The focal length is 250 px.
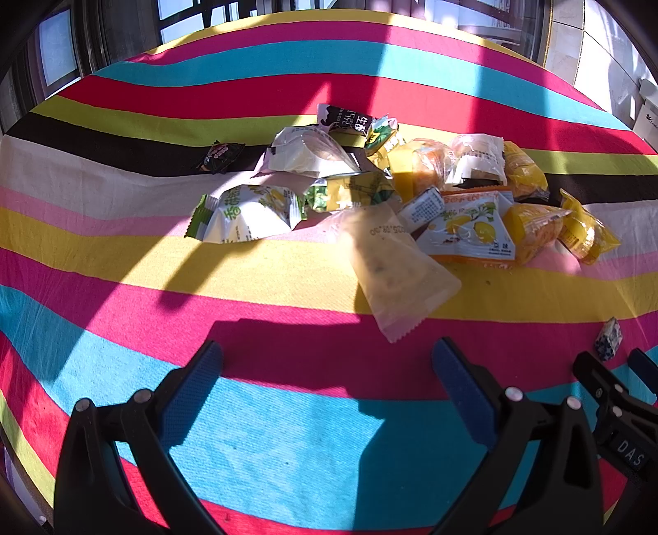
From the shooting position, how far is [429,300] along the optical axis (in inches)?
4.35

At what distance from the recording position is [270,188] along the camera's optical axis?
14.7 centimetres

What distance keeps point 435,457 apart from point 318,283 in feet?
0.351

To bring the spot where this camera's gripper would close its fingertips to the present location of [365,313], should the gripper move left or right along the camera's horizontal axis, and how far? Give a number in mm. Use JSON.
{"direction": "right", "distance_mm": 19}

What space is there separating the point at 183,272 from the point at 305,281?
8.0 cm

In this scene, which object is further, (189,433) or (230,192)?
(230,192)

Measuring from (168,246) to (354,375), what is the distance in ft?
0.493

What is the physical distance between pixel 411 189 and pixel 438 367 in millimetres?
110

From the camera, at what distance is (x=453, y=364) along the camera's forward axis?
0.283ft

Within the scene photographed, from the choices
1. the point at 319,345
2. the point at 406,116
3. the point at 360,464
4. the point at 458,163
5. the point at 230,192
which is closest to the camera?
the point at 360,464

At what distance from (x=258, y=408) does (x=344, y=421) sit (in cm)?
3.8

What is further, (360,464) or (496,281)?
(496,281)

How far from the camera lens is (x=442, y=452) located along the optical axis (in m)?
0.082

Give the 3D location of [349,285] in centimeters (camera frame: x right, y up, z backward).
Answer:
(1.2, -0.8, -13.6)

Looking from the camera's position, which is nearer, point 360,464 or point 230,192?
point 360,464

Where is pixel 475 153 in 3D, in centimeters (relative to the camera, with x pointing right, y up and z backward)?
(12.5, 10.0, -17.1)

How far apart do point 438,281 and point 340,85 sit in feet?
0.809

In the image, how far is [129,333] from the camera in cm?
11.5

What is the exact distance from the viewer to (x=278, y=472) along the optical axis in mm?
80

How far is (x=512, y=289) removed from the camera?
0.430 ft

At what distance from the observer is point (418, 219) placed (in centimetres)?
14.1

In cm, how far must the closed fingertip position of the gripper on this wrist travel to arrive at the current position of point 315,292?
2.4

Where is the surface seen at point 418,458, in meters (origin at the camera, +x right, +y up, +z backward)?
(0.039, -0.081, -0.082)

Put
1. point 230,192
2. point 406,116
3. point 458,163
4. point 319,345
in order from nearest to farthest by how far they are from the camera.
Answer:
point 319,345
point 230,192
point 458,163
point 406,116

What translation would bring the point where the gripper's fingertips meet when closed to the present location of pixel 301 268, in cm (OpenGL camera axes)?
(-1.5, 3.6, -1.2)

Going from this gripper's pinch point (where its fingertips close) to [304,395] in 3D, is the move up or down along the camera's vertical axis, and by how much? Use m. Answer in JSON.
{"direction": "down", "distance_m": 0.020}

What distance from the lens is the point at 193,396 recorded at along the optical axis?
0.246 ft
